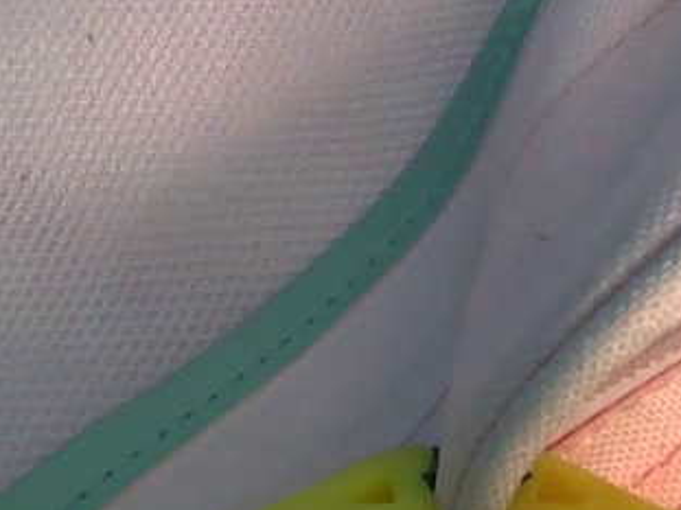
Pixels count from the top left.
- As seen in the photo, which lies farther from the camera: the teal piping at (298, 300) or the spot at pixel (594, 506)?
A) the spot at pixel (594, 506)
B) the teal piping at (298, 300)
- B
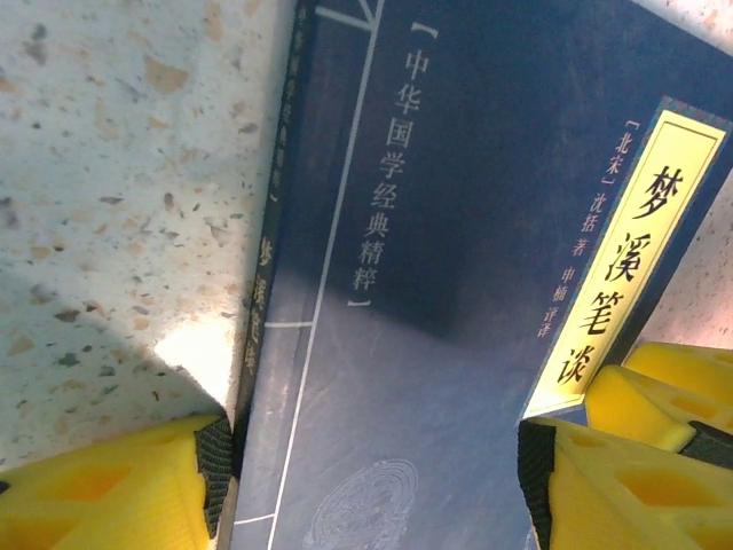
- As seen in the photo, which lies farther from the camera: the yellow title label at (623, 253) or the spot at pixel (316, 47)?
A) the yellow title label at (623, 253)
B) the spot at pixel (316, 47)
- A
